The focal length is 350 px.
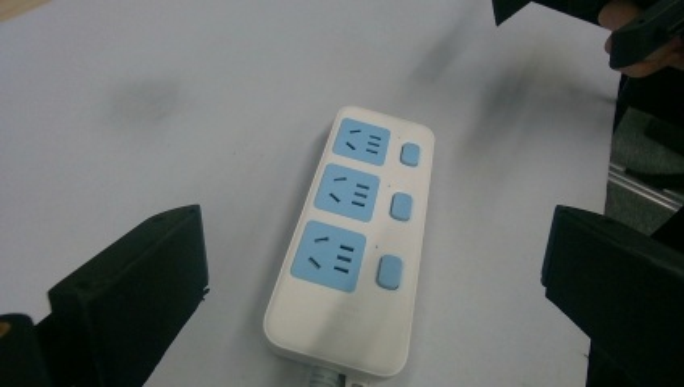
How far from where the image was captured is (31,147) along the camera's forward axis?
234 millimetres

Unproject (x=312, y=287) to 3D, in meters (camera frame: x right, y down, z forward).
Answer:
(-0.015, 0.047, 0.176)

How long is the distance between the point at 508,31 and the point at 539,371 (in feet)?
1.131

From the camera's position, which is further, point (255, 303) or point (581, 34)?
point (581, 34)

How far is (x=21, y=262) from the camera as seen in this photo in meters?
0.194

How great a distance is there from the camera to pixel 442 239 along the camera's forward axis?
0.770 ft

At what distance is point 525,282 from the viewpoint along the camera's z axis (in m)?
0.225

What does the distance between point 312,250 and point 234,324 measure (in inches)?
2.34

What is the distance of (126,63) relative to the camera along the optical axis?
286 mm

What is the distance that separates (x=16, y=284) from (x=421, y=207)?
229 millimetres

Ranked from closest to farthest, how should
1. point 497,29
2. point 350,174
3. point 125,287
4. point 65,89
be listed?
point 125,287
point 350,174
point 65,89
point 497,29

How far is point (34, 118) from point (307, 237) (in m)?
0.221

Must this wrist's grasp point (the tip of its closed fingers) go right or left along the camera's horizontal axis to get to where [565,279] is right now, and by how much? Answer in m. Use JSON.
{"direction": "right", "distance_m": 0.037}

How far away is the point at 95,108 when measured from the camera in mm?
258

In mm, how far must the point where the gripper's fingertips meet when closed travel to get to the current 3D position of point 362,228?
85

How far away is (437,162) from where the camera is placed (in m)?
0.271

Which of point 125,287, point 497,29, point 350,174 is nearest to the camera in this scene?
point 125,287

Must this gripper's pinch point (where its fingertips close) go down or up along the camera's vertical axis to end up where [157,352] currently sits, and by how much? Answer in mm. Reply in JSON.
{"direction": "down", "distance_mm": 25}

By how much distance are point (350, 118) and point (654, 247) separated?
19.8 cm

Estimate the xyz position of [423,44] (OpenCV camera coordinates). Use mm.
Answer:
(82, -150, 351)

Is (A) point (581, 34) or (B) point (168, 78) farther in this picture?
(A) point (581, 34)

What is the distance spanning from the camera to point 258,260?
21.1 centimetres

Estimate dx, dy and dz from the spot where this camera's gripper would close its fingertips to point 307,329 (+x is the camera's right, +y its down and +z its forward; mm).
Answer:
(-26, 57, 52)

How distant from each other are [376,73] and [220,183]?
0.173 m

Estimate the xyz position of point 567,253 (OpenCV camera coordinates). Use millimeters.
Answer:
(47, 13, 73)

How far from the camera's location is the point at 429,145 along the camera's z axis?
23.8 cm

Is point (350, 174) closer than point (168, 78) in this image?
Yes
